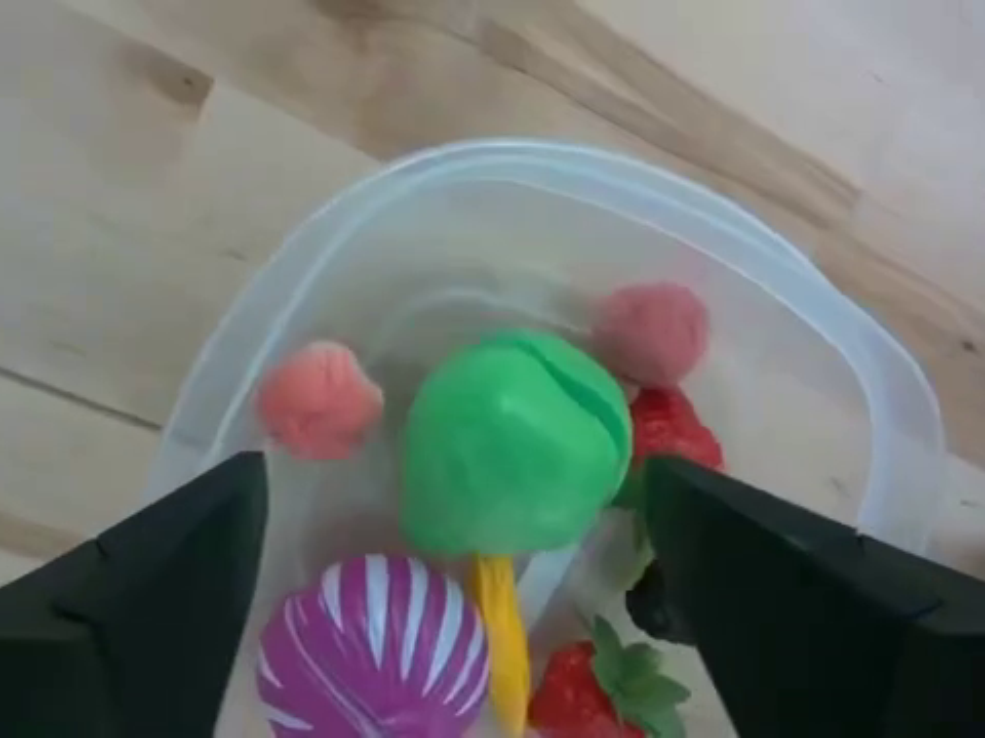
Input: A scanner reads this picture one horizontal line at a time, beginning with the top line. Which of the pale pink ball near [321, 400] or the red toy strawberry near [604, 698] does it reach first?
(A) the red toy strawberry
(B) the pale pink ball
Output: B
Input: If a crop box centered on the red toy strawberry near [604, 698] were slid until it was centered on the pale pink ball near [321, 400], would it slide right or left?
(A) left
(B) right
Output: A
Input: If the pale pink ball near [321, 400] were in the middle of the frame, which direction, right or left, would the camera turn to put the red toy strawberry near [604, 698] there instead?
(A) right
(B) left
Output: A
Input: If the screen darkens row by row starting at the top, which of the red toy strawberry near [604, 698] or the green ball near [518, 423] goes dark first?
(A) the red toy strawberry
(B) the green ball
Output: B
